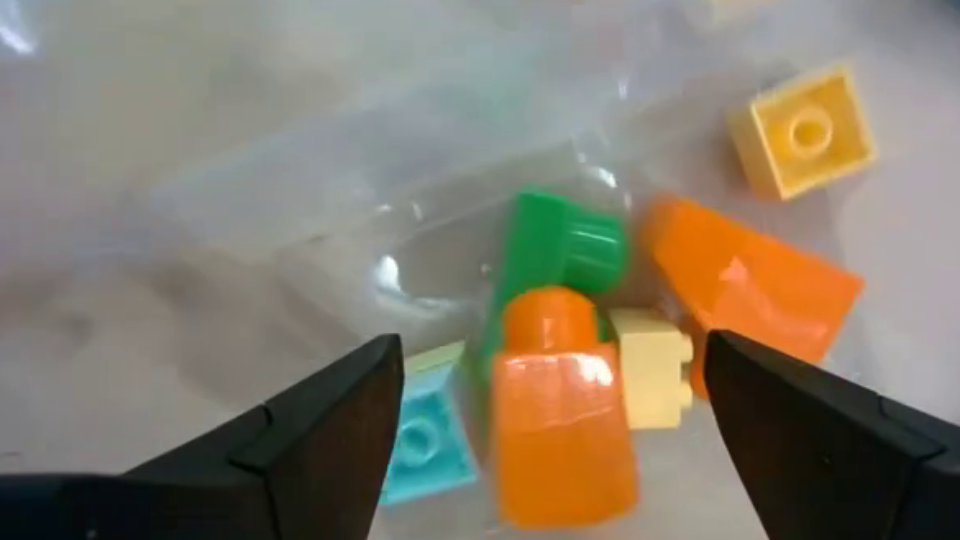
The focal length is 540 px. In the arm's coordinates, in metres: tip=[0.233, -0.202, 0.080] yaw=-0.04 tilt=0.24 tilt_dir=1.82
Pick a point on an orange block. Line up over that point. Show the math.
Orange block: at (558, 409)
Going straight down, the gripper lands at: (562, 319)
Gap right in the image: about -0.001 m
Gap up in the image: about -0.023 m
Image right, in the arm's axes = (cos(yaw), sin(yaw)) = (cos(-0.04), sin(-0.04)) = (0.999, -0.040)
Image up, in the arm's axes = (-sin(yaw), cos(yaw)) = (0.040, 0.999)
Move = gap right * image right + gap up * image up = -0.001 * (0.999, -0.040) + (-0.023) * (0.040, 0.999) = (-0.002, -0.023) m
Target = tip + move = (0.233, -0.202) + (-0.002, -0.023) = (0.231, -0.225) m
Distance to move = sqrt((-0.002)^2 + (-0.023)^2) = 0.023 m
Lined up already (within 0.02 m)? 0.023 >= 0.02, so no
